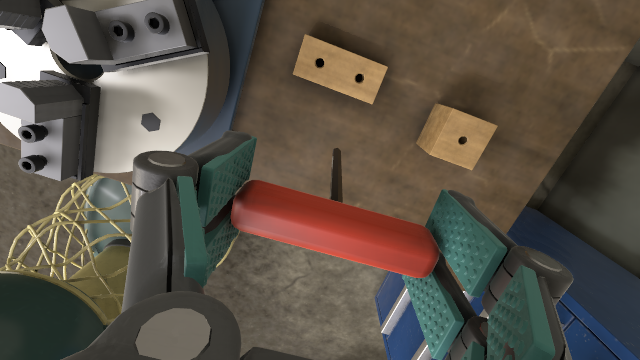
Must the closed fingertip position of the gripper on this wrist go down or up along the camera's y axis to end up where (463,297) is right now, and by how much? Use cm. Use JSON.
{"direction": "down", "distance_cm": 2.6}

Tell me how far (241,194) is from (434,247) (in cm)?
7.7

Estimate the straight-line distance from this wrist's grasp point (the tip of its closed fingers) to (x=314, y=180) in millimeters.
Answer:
242

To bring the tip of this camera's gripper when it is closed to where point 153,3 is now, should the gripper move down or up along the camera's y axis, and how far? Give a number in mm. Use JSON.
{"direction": "up", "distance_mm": 139}

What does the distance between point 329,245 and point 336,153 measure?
0.115 metres

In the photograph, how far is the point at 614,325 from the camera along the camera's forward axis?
517 millimetres

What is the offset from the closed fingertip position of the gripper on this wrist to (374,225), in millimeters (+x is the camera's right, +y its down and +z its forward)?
(15, -1, -13)

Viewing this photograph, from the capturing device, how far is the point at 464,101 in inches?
13.07

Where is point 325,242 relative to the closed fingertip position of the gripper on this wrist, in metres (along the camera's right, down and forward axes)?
(-0.005, 0.005, -0.015)

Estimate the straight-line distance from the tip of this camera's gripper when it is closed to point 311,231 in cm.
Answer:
1.9

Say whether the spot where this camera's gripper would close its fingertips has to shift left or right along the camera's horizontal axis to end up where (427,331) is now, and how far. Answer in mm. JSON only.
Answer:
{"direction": "right", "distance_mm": 35}

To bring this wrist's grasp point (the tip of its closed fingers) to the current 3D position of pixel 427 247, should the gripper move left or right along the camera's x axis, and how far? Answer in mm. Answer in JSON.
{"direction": "right", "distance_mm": 35}

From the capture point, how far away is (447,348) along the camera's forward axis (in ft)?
0.341

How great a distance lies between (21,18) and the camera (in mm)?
209

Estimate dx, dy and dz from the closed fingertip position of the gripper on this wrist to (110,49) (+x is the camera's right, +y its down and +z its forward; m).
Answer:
(-0.157, -0.112, 0.083)

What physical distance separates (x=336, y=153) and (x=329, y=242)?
0.378 feet

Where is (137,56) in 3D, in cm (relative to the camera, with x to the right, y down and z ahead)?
(-13.3, -9.0, 21.5)

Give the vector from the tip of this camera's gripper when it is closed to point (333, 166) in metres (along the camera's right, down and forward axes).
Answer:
(0.002, -0.028, 0.064)

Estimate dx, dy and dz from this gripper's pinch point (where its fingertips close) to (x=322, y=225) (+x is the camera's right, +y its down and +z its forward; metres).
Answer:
(-0.006, -0.002, -0.017)

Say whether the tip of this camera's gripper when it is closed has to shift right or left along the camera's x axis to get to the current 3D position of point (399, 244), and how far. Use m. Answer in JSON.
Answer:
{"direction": "right", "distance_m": 0.024}
